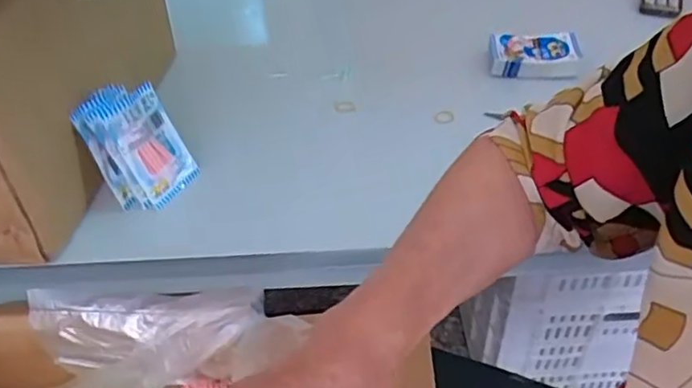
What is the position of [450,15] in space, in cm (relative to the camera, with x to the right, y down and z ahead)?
(25.8, -44.1, 150.5)

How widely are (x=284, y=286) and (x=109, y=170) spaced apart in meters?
0.20

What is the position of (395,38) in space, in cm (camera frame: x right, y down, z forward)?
(11.6, -36.8, 144.7)

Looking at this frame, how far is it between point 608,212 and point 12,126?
0.42 meters

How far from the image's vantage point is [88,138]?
56.1 centimetres

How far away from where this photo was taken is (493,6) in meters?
1.54

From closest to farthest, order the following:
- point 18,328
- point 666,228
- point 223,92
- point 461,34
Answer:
point 666,228 → point 18,328 → point 223,92 → point 461,34

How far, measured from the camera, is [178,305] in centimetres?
48.8

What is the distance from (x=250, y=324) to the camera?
1.576ft

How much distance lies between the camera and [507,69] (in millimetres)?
777

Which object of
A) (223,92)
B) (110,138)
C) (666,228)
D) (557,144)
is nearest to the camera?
(666,228)

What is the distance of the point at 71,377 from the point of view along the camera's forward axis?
20.51 inches

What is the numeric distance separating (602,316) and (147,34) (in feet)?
2.64

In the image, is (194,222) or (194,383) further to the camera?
(194,222)

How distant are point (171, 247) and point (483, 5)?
958mm

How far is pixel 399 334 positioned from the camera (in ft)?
0.85

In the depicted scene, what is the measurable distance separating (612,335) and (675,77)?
34.30 inches

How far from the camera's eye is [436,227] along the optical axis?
12.60 inches

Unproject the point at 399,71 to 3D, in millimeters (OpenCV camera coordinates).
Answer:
(130, -298, 1478)

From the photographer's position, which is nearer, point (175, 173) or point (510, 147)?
point (510, 147)

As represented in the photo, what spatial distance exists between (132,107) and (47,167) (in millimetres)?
107

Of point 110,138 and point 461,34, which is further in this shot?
point 461,34

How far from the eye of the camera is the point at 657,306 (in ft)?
0.96
